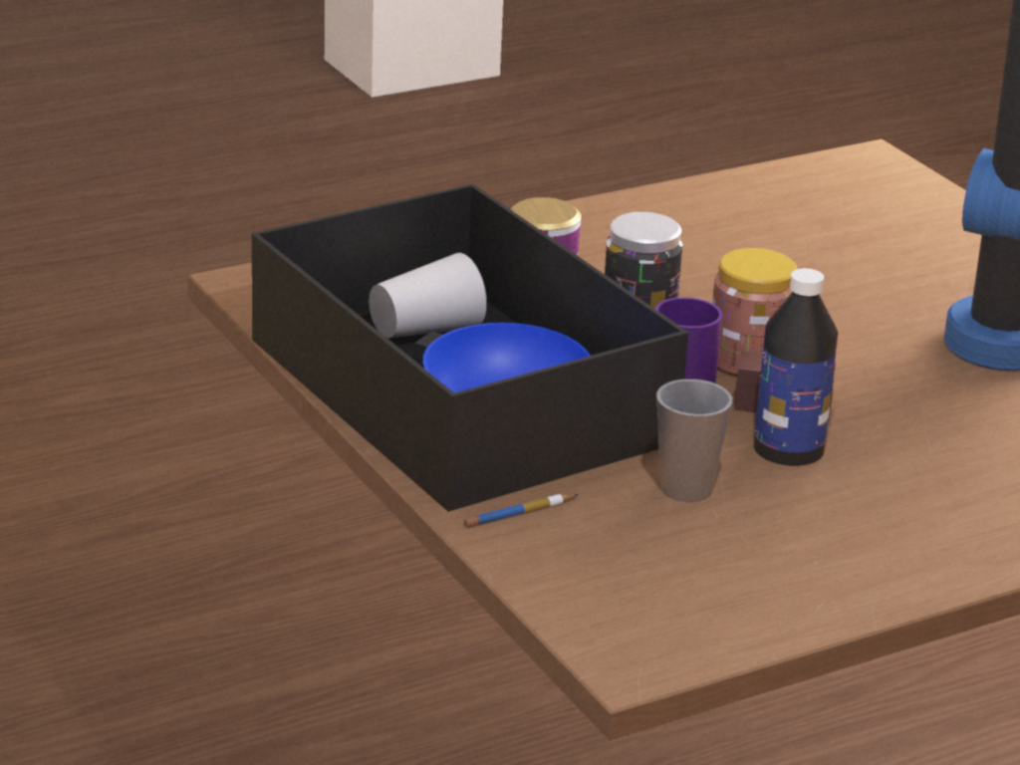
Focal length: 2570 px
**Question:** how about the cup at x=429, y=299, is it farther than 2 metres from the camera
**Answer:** Yes

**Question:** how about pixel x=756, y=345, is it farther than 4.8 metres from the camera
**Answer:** No

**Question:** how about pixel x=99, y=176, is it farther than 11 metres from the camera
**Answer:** No

